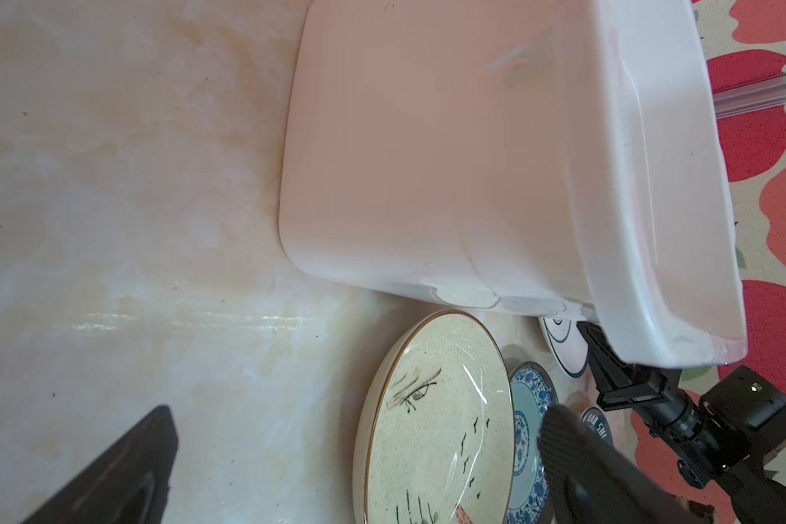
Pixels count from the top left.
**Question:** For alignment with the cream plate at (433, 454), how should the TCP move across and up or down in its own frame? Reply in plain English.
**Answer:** The sideways and vertical offset from the gripper's axis to the cream plate at (433, 454) is 2 inches right and 8 inches down.

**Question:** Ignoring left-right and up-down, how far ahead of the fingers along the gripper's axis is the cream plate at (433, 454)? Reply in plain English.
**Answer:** Projected onto the approach axis, the distance from the fingertips to the cream plate at (433, 454) comes to 4 inches.

